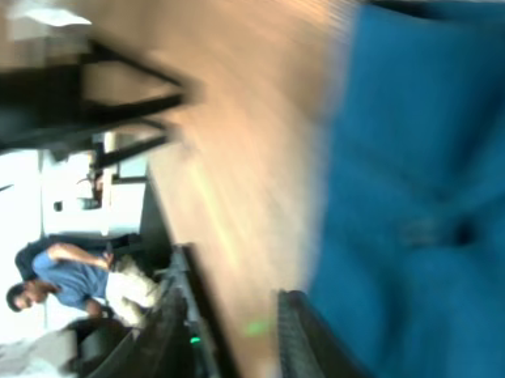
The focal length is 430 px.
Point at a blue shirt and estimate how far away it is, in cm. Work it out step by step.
Position in the image: (80, 279)
Opposite edges: (35, 272), (104, 293)
Size in pixels = √((104 − 35)² + (293 − 272)²) = 72 px
Actual size ≈ 44.2 cm
Depth = focal length × actual size ÷ size in pixels = 430 × 44.2 ÷ 72 = 264.0 cm
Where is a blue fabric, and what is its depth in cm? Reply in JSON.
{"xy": [484, 289], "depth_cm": 19.3}
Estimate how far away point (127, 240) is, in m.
2.860
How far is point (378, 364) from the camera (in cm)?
25.4
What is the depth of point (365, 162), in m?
0.265
